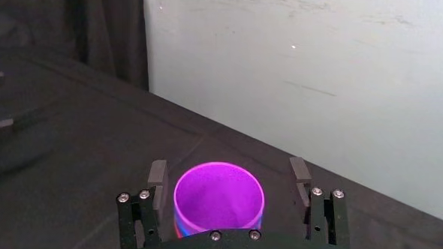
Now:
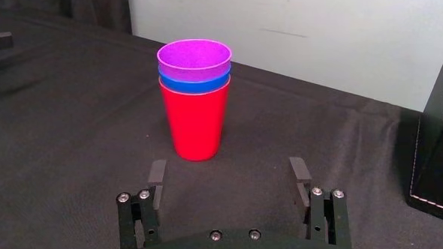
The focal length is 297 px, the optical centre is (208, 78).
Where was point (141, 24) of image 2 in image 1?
[157, 62]
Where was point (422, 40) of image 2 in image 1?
out of view
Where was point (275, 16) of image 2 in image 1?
[301, 71]
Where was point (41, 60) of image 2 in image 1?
[49, 124]
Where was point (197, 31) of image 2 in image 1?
[215, 76]
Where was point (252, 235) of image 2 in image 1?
on the gripper
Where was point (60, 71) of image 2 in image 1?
[68, 143]
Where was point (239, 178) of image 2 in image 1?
out of view
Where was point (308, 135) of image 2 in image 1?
out of view
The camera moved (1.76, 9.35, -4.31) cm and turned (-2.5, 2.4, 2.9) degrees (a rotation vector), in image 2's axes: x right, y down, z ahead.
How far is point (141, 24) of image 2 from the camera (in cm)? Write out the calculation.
Same point in image 1: (157, 62)
Lens distortion: small
With the camera's turn undone = (157, 62) rotated by (2.5, -2.4, -2.9) degrees = (143, 52)
Disparity in y = 52 - 24 = 28 px
Pixels from centre = 52 - 78 = -26 px
Depth = (focal length * move down - pixels from centre * move ahead) / disparity = (297 * 9.35 - (-26) * (-4.31)) / 28 = (2776.95 - 112.06) / 28 = 2664.89 / 28 = 95.2 cm
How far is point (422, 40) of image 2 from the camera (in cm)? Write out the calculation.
Same point in image 1: out of view, so can't triangulate
Estimated depth: about 56.9 cm
